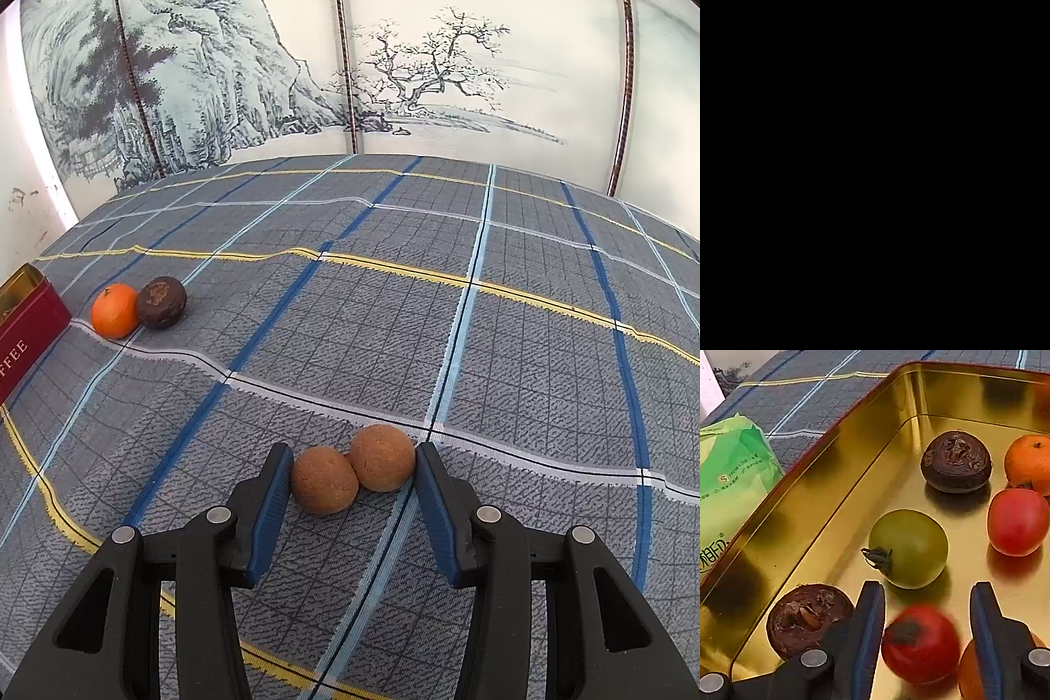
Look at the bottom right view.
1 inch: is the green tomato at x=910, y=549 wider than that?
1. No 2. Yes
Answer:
2
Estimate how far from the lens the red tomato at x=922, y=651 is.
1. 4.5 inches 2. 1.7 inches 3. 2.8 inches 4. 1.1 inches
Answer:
1
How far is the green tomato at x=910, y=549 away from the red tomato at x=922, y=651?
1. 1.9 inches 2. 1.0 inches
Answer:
1
